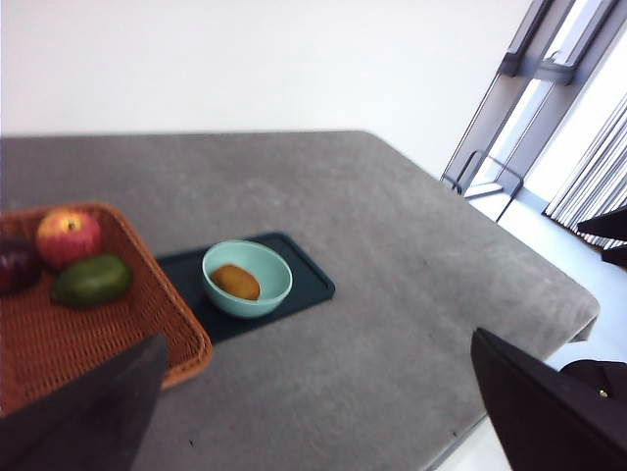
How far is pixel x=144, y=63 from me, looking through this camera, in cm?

82.0

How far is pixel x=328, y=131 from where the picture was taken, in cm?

124.1

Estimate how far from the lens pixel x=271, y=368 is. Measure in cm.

55.1

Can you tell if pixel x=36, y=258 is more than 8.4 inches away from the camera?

yep

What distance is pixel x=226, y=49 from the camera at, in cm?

90.7

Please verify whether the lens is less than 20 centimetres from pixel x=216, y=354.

nope

